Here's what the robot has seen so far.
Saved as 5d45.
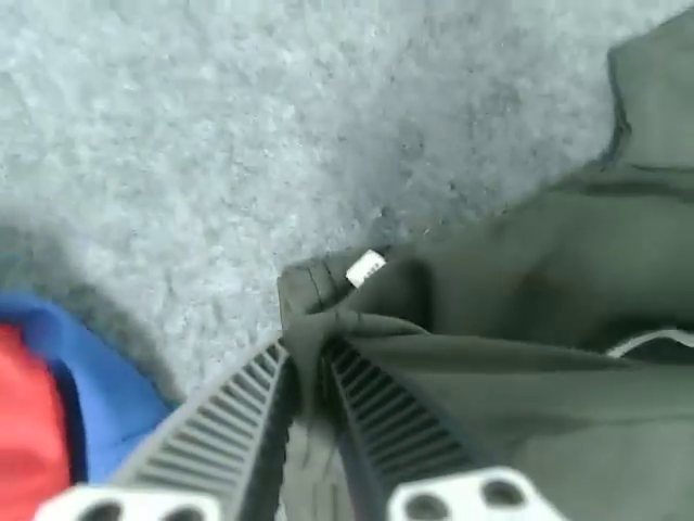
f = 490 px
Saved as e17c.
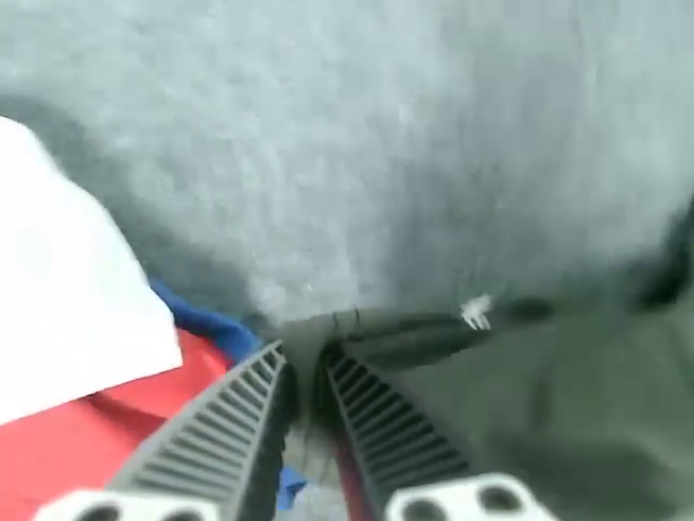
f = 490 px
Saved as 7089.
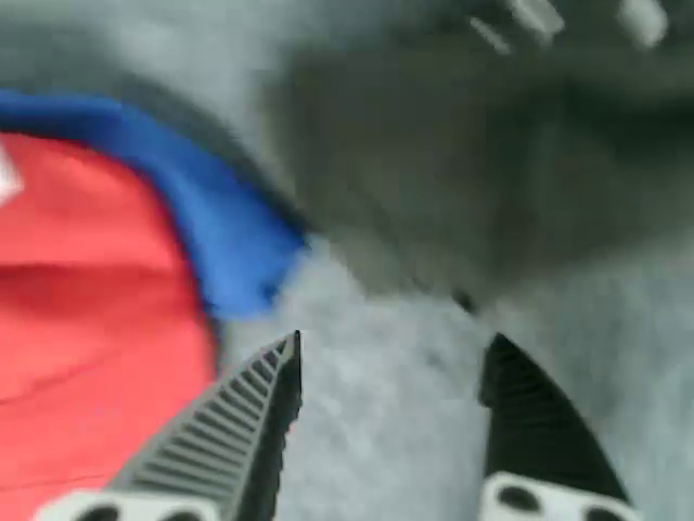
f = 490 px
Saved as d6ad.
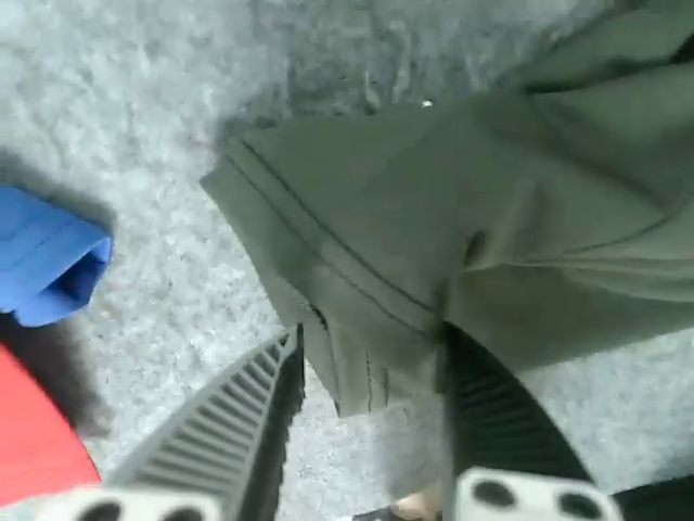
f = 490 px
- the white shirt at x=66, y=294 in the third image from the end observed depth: 189 millimeters
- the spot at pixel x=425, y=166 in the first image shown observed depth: 199 millimeters
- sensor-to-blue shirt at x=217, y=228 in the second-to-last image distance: 164 millimeters
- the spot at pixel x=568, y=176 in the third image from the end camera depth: 246 millimeters
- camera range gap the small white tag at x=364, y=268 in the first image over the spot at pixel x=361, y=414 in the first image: 90 millimeters
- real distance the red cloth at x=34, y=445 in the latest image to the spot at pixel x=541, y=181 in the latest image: 203 millimeters
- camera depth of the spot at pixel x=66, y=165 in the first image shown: 195 millimeters
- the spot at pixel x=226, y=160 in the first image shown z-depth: 197 millimeters
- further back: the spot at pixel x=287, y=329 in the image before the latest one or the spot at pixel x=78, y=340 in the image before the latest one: The spot at pixel x=287, y=329 in the image before the latest one
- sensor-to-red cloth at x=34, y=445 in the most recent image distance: 186 millimeters
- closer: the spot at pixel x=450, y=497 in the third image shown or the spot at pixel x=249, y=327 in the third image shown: The spot at pixel x=249, y=327 in the third image shown
